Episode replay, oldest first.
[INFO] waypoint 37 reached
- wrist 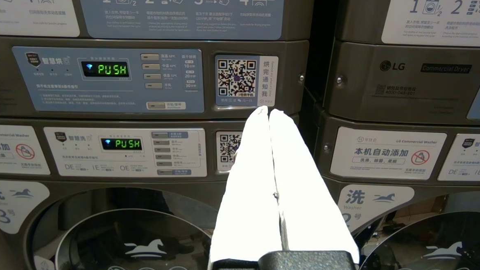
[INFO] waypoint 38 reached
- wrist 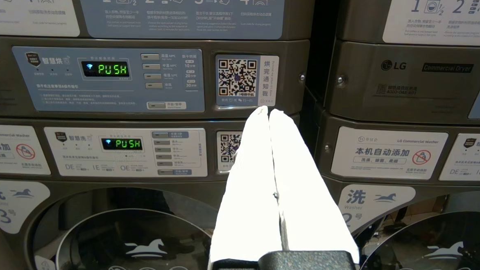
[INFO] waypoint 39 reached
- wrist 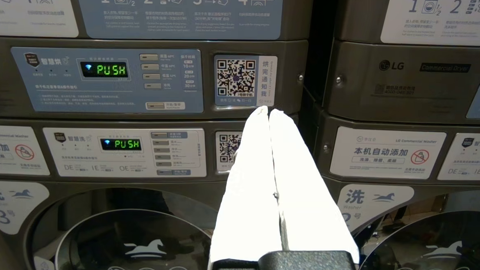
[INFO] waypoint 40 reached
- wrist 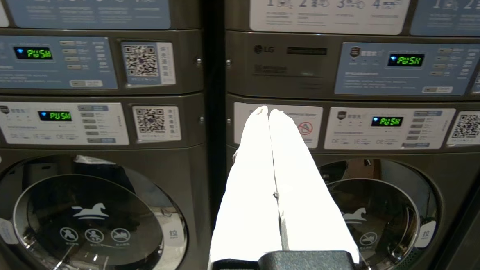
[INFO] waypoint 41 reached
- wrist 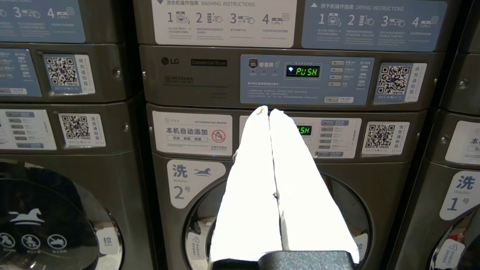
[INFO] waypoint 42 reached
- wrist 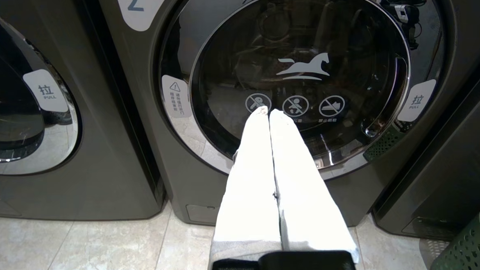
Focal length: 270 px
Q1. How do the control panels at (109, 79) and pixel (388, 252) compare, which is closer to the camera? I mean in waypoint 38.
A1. control panels at (109, 79)

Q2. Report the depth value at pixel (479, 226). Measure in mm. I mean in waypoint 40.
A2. 767

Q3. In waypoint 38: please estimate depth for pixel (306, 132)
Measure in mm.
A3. 562

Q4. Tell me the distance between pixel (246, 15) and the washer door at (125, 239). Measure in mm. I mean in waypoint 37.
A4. 559

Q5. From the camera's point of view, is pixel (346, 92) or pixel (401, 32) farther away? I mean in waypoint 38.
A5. pixel (346, 92)

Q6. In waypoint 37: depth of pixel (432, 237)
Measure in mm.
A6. 626

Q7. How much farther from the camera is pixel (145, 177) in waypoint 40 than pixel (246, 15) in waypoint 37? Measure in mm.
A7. 300

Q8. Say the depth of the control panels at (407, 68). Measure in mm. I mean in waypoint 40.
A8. 538

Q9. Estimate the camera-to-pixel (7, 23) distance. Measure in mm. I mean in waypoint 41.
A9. 558

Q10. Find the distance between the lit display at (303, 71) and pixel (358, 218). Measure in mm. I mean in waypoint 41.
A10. 447

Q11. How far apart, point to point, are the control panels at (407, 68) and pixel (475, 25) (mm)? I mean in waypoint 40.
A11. 134

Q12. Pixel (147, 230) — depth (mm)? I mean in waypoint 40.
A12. 785

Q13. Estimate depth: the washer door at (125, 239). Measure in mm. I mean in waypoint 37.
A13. 634

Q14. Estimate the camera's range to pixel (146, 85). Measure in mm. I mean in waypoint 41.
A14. 619

